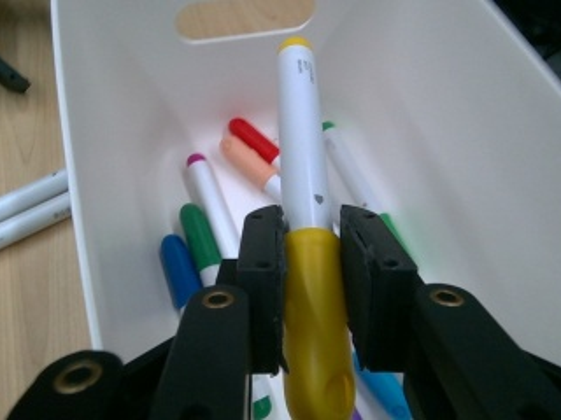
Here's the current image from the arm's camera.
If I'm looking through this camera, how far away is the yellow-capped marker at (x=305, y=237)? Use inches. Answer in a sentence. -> The yellow-capped marker at (x=305, y=237) is at a depth of 3.9 inches.
